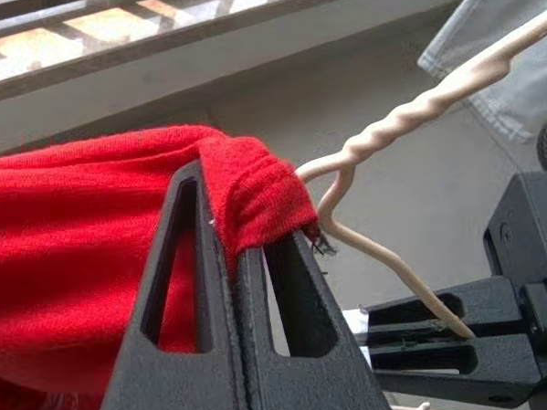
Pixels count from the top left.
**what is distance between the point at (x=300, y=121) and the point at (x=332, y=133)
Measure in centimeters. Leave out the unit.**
7.2

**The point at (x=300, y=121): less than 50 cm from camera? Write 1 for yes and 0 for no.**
0

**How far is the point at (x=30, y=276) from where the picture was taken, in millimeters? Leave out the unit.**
137

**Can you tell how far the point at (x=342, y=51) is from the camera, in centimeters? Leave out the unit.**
137.4

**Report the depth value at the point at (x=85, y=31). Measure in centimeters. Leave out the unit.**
85.2

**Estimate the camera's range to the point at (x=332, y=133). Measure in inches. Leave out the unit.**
50.3

